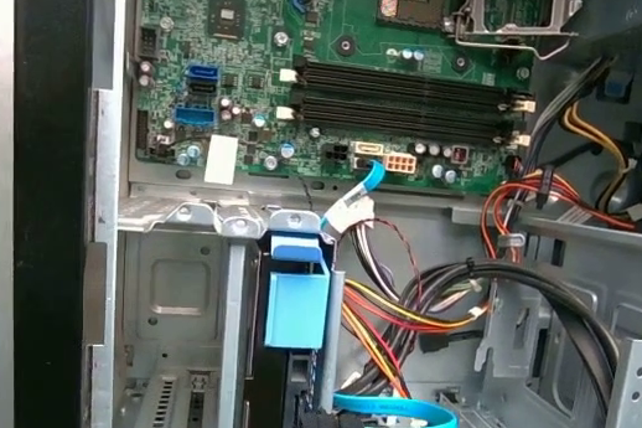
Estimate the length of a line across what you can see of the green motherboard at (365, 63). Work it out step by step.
Physical size ≈ 24.2 cm
Endpoints: (137, 51), (529, 72)
Size in the image = √((529 − 137)² + (72 − 51)²) = 393 px
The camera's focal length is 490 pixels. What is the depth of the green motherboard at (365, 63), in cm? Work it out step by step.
Distance from the camera = focal length × physical size / size in the image = 490 × 24.2 / 393 = 30.2 cm
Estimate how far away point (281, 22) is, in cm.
28.6
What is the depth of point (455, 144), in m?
0.313
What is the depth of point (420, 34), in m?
0.299
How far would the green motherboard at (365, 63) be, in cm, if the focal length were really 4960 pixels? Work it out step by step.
Distance from the camera = focal length × physical size / size in the image = 4960 × 24.2 / 393 = 305.4 cm
